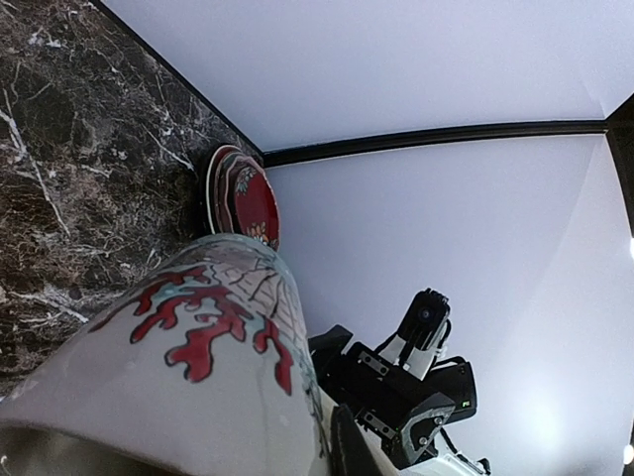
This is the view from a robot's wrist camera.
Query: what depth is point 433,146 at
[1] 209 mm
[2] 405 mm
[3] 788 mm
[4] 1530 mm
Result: 3
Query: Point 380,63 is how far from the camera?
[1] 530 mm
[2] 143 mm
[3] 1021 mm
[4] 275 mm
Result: 1
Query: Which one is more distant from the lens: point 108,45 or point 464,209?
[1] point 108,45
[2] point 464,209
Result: 2
